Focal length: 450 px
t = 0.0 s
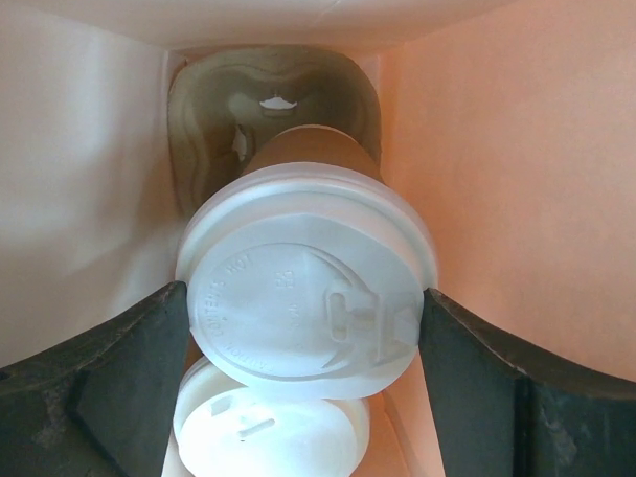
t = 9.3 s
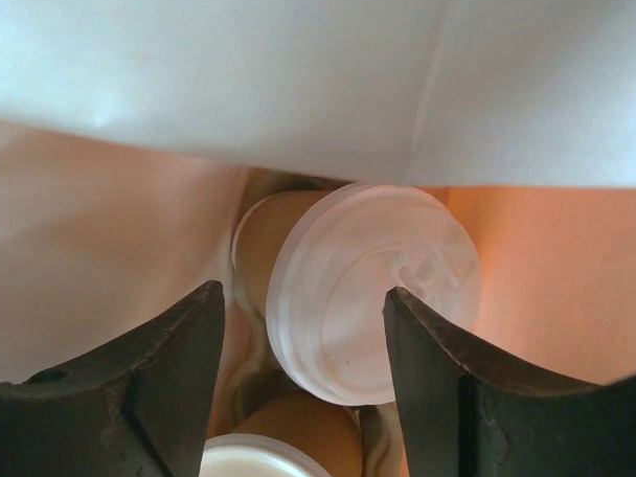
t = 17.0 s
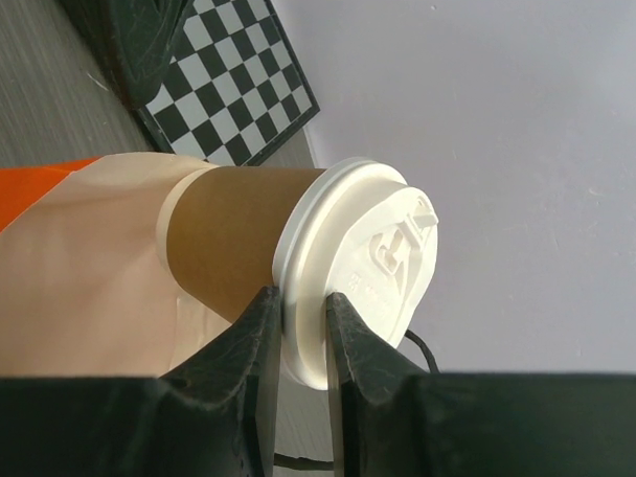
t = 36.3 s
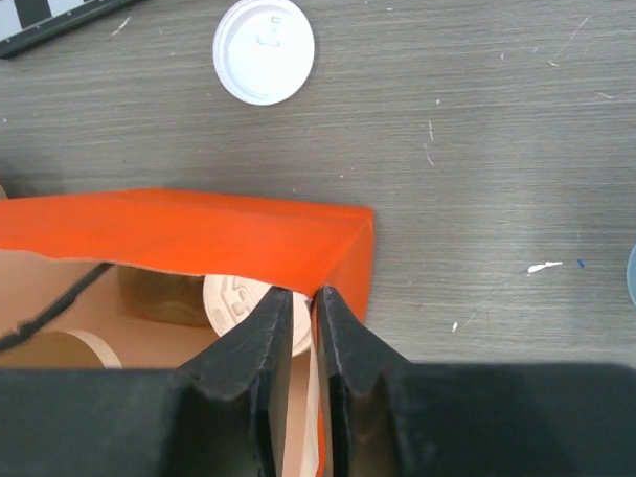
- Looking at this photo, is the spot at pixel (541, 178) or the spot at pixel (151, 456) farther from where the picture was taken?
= spot at pixel (541, 178)
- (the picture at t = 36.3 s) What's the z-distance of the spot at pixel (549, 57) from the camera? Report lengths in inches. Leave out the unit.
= 14.6
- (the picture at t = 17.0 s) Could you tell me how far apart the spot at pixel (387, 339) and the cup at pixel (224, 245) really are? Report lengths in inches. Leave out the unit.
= 2.8
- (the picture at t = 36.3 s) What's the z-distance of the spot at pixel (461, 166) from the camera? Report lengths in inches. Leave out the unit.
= 15.2
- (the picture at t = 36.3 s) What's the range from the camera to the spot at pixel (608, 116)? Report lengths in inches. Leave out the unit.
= 14.4
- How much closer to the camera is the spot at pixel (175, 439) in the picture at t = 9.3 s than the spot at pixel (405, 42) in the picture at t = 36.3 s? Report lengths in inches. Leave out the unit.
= 11.6
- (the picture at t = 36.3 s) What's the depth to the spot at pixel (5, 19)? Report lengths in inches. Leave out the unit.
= 17.0
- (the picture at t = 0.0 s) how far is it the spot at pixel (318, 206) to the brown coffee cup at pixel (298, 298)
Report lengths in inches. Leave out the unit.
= 1.2
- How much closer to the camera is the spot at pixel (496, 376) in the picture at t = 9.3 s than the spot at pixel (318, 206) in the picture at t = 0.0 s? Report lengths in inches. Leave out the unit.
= 2.0
